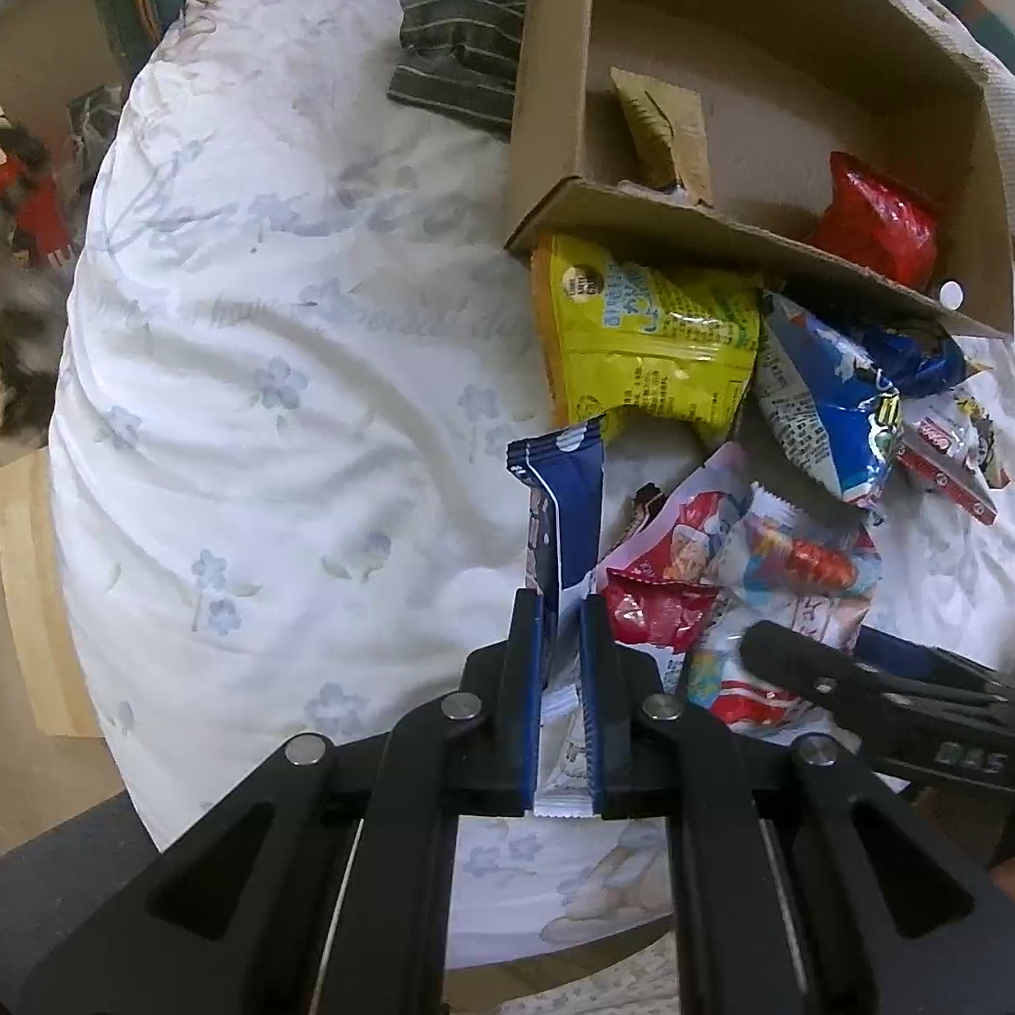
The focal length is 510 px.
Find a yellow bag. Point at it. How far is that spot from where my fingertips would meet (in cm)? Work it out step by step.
Where the fingertips would meet: at (557, 611), depth ≈ 13.1 cm
Yellow bag: at (648, 339), depth ≈ 16.4 cm
Ahead = object depth − fingertip depth = 16.4 − 13.1 = 3.3 cm
Right of the fingertips ≈ 3.1 cm
Down from the fingertips ≈ -8.2 cm
Straight-line distance = √(ahead² + right² + down²) = √(3.3² + 3.1² + (-8.2)²) = 9.4 cm
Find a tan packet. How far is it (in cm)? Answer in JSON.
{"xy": [661, 129], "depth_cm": 19.1}
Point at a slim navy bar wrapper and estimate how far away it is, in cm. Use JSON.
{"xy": [559, 510], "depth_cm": 11.4}
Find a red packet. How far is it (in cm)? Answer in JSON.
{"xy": [880, 219], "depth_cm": 20.2}
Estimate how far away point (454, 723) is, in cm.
7.1
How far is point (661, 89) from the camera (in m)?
0.197
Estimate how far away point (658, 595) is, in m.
0.172
